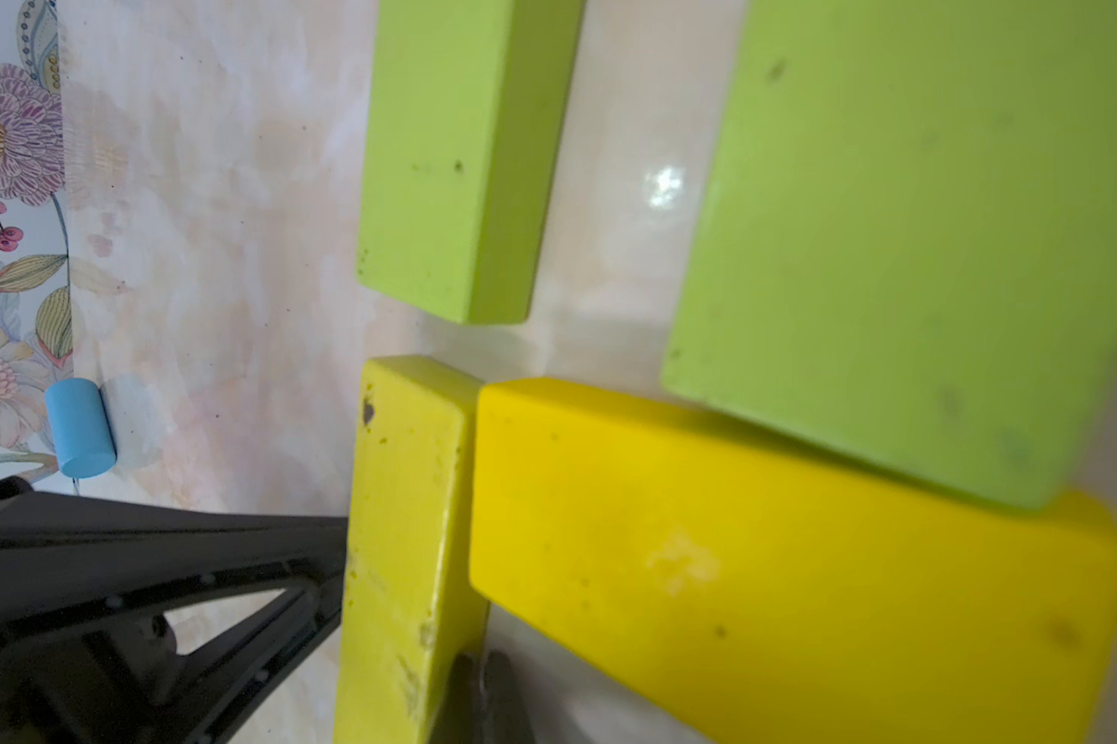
Could you work out the distance between the long yellow block at [412, 605] and the light blue cylinder at [73, 397], in inches? Round it. Return JSON.
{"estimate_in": 14}
Which sits closer to the camera, the light blue cylinder at [73, 397] or the long yellow block at [412, 605], in this frame? Return JSON.
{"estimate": "long yellow block"}
